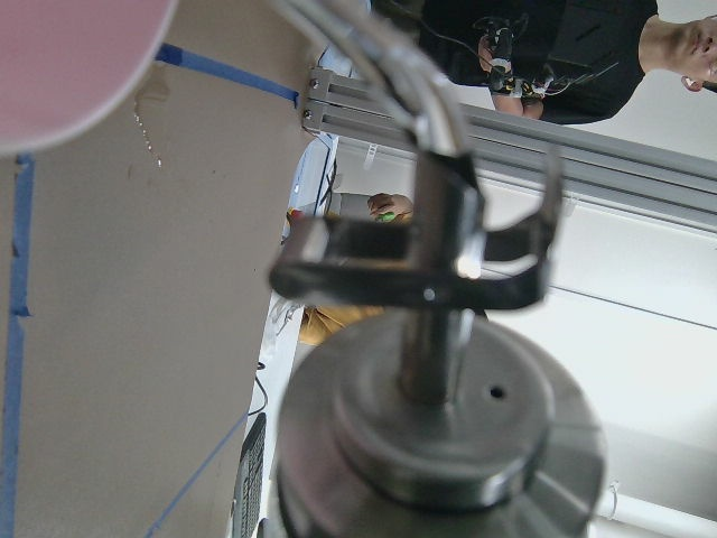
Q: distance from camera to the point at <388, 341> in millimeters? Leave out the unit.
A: 156
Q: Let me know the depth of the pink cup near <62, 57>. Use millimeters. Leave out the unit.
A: 85
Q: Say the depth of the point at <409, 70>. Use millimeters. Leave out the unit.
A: 120
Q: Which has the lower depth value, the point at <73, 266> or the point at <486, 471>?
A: point at <486, 471>
